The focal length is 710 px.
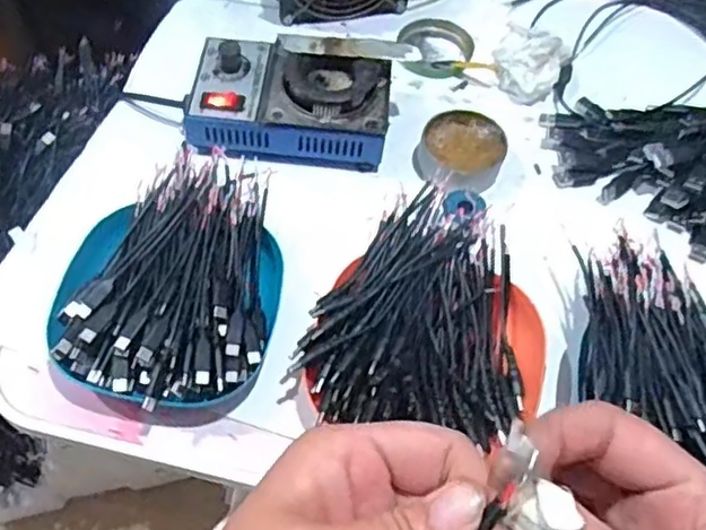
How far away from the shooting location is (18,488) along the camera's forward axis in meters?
0.82

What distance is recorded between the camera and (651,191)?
0.55 metres

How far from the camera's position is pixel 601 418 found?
9.24 inches

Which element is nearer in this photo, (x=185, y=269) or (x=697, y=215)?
(x=185, y=269)

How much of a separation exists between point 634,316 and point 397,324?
0.465ft

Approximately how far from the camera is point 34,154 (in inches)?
31.26

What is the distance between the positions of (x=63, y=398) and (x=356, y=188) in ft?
0.82

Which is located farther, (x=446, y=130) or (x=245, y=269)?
(x=446, y=130)

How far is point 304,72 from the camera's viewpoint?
52.2 cm

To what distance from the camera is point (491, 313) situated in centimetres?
45.6

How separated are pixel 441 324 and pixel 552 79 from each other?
0.27 meters

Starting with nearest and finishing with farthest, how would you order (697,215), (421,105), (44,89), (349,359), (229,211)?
(349,359) < (229,211) < (697,215) < (421,105) < (44,89)

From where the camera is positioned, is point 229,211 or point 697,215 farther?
point 697,215

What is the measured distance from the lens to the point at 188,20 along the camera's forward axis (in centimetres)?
61.1

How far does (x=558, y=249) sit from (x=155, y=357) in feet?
0.95

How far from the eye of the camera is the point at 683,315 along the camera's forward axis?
441 mm

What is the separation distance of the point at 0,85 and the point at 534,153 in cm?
61.7

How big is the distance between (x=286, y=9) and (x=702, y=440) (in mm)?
453

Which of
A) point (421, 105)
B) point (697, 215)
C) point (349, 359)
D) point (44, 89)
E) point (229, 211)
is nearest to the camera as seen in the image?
point (349, 359)

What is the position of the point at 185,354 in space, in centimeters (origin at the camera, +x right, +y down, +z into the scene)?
(-9.6, 5.1, 40.3)

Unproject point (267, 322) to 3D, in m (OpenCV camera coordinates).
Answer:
(-0.053, 0.036, 0.439)

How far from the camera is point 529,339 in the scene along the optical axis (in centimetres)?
44.8

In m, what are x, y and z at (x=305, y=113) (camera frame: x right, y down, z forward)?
(-0.035, -0.111, 0.514)
